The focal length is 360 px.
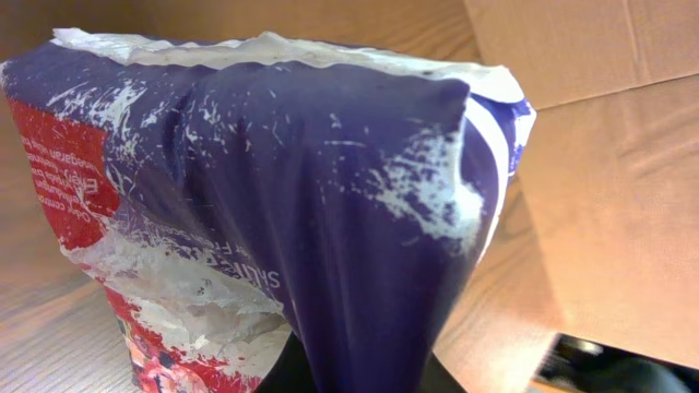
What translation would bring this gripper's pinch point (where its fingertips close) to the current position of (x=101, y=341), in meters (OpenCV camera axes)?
(-0.160, 0.061, 0.134)

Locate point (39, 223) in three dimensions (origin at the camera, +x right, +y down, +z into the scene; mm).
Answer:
(-186, 17, 213)

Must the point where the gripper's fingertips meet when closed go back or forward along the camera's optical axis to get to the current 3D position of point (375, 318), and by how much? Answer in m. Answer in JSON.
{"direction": "back", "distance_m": 0.033}

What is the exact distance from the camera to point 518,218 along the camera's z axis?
545 mm

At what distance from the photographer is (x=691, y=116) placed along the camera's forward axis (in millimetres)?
372

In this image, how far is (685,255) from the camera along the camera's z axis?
44.3 centimetres

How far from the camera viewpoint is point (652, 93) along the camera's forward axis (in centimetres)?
38.2

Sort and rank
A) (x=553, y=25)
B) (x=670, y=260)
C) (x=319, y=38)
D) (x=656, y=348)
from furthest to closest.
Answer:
1. (x=656, y=348)
2. (x=670, y=260)
3. (x=553, y=25)
4. (x=319, y=38)

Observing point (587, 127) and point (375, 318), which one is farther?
point (587, 127)

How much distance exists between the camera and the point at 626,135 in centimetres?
41.7

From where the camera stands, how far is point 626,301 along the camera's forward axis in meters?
0.524

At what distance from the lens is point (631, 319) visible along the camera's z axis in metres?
0.532

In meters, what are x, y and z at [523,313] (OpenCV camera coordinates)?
(0.273, 0.183, 0.543)

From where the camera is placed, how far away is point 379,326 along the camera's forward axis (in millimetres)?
62

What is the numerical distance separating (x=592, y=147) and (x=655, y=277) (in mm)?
207

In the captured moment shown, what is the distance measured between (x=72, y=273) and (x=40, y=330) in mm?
35

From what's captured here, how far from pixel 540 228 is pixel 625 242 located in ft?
0.356

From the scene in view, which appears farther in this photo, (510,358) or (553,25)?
(510,358)

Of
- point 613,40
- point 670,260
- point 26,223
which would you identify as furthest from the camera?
point 670,260

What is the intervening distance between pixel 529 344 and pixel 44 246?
0.612 m

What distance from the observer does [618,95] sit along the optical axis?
1.318 feet

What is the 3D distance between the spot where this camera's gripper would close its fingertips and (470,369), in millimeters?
442

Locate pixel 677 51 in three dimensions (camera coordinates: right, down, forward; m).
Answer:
(0.334, -0.144, 0.355)

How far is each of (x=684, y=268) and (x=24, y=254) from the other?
67.2 cm

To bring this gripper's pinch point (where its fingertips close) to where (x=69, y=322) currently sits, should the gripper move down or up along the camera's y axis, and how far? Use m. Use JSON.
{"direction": "down", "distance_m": 0.045}

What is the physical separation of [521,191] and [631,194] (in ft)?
0.449
